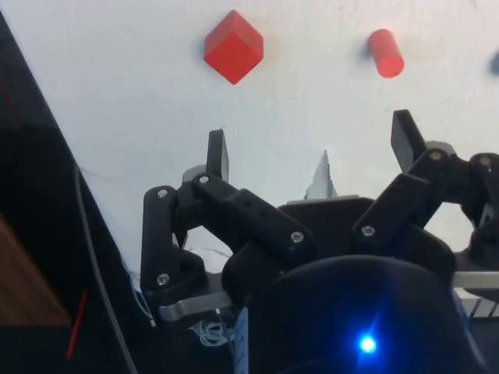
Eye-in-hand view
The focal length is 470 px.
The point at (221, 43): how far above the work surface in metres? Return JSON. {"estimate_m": 0.054}
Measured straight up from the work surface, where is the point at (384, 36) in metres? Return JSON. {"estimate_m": 0.015}
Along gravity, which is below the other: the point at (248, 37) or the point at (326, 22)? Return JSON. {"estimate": "point at (326, 22)"}
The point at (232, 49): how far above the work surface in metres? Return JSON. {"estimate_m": 0.054}
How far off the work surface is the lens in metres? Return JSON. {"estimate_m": 0.526}
